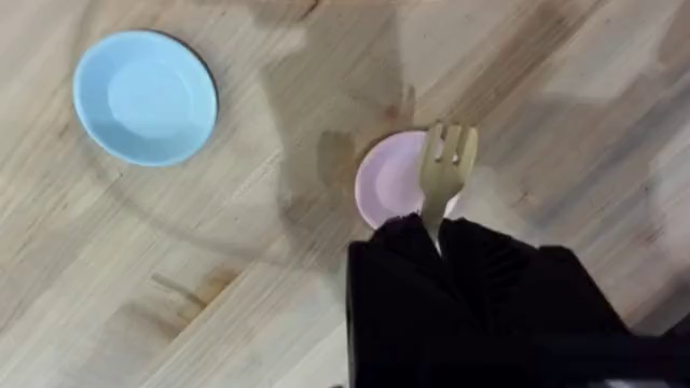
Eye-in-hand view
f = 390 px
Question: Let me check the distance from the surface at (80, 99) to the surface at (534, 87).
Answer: roughly 11.6 inches

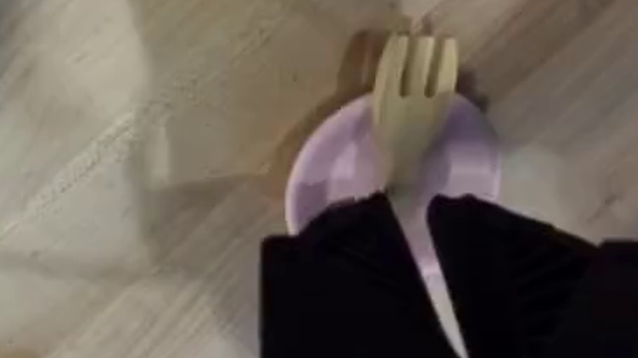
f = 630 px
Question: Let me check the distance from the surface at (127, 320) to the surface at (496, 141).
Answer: roughly 5.8 inches

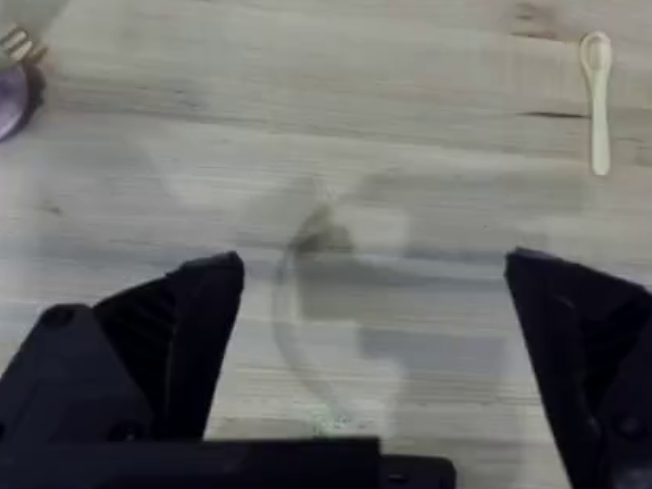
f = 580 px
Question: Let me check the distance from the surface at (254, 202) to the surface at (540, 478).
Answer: roughly 12.4 inches

